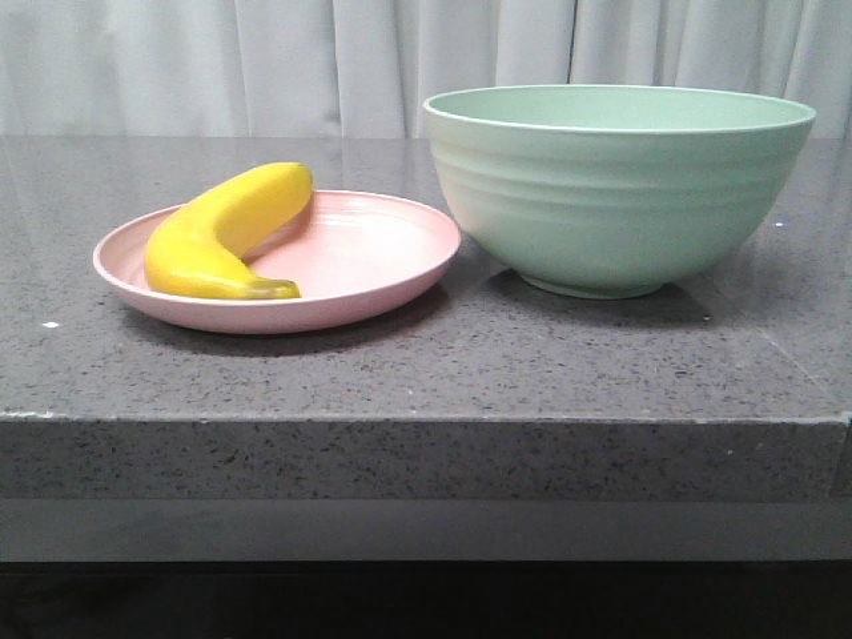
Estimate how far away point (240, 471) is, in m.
0.26
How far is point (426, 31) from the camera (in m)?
0.78
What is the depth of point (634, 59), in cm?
81.4
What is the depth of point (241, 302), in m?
0.28
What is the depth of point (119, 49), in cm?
80.8
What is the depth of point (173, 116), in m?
0.83
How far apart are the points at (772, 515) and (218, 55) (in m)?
0.77
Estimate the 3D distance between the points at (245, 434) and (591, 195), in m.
0.17
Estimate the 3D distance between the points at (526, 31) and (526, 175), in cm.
57.2
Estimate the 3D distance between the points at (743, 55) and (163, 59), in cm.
71.3
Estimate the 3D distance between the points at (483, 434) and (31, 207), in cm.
85.6
